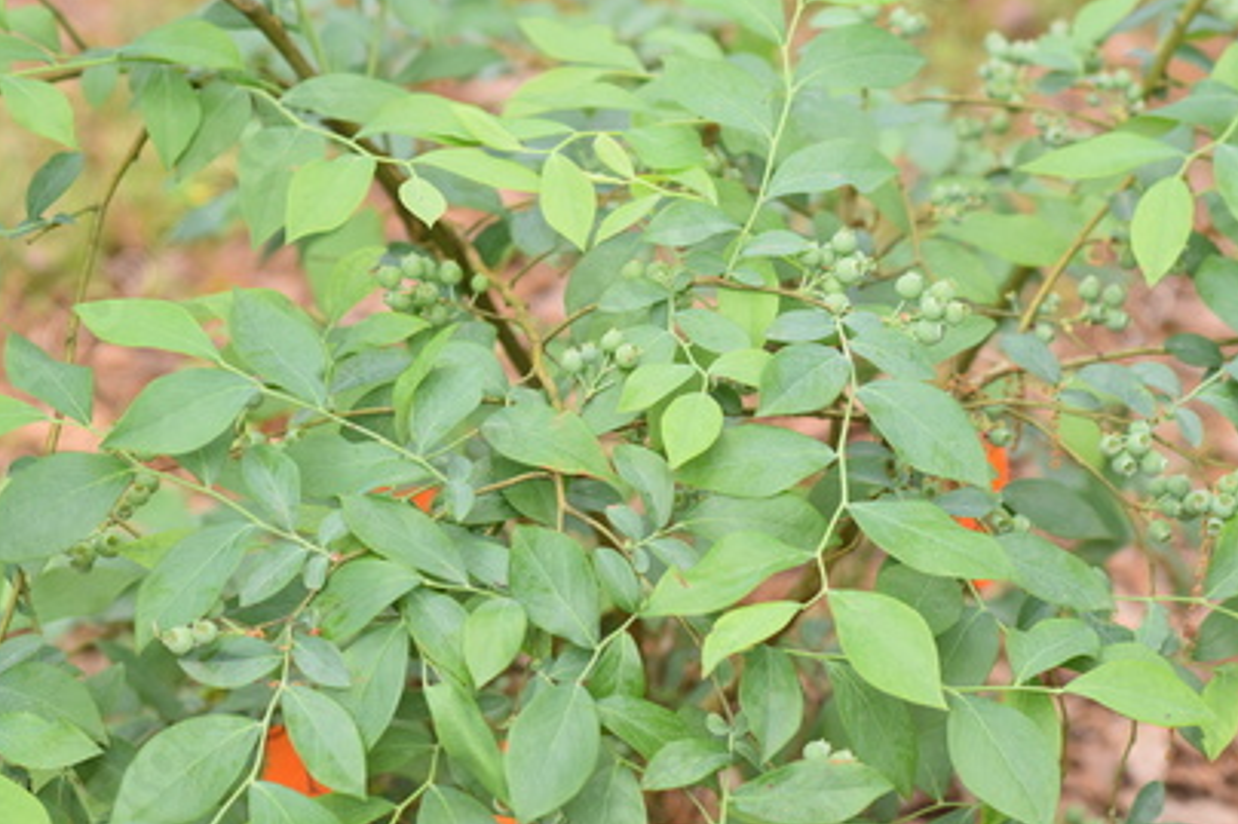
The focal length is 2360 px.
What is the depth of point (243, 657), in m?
0.687
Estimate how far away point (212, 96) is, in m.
0.816
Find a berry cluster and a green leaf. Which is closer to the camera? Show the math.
Berry cluster: pixel (427, 286), depth ≈ 79.5 cm
Green leaf: pixel (933, 540), depth ≈ 66.5 cm
Compare the depths: 66.5 < 79.5
Closer to the camera: green leaf
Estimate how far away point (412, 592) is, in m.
0.692
